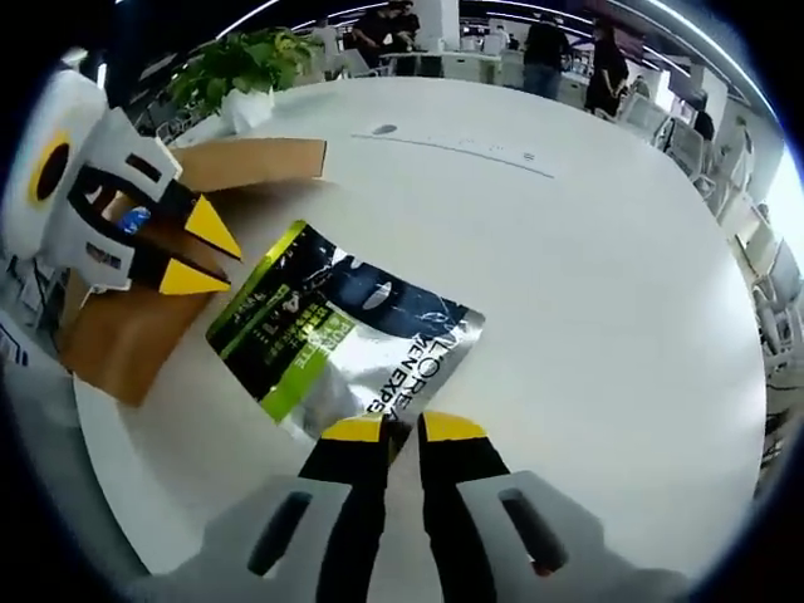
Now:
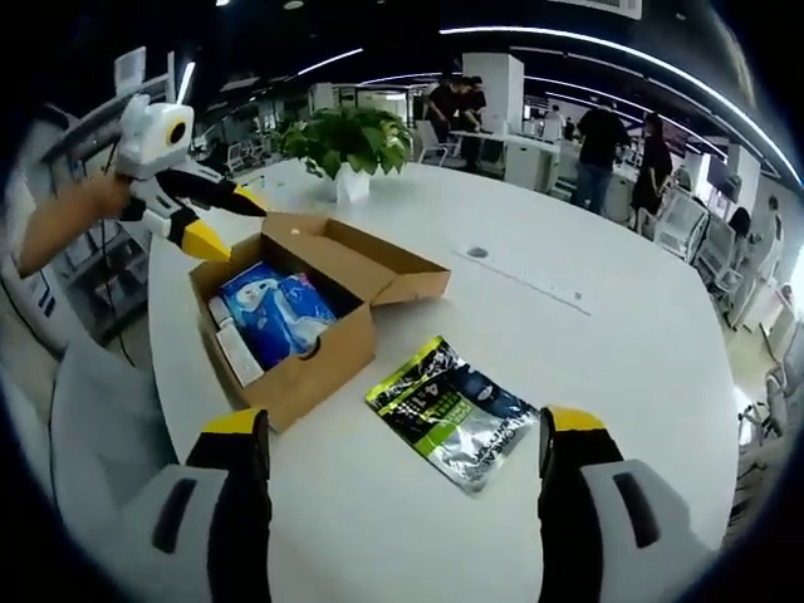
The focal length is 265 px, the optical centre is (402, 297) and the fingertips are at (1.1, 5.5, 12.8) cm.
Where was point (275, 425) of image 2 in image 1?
[120, 395]
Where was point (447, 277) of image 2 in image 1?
[323, 150]
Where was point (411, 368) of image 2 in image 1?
[261, 278]
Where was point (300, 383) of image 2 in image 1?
[119, 330]
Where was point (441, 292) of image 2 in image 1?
[316, 171]
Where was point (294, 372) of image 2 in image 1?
[107, 315]
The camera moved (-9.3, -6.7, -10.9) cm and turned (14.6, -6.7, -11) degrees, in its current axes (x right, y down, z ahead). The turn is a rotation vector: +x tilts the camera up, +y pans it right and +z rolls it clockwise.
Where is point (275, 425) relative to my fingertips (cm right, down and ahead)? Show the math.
In image 1: (120, 395)
Lens distortion: too large to triangulate
Depth: about 22.4 cm
Right of the camera: about -12.8 cm
Down from the camera: about 13.0 cm
Offset = (right, down, depth) - fingertips = (-12.8, 13.0, 22.4) - (1.1, 5.5, 12.8) = (-13.9, 7.5, 9.6) cm
If I closed now, would that point be between the fingertips? no
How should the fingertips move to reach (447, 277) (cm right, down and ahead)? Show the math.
In image 1: (323, 150)
Lens distortion: too large to triangulate
Depth: about 36.5 cm
Right of the camera: about 6.4 cm
Down from the camera: about -2.8 cm
Offset = (right, down, depth) - fingertips = (6.4, -2.8, 36.5) - (1.1, 5.5, 12.8) = (5.3, -8.3, 23.7) cm
If I closed now, would that point be between the fingertips? no
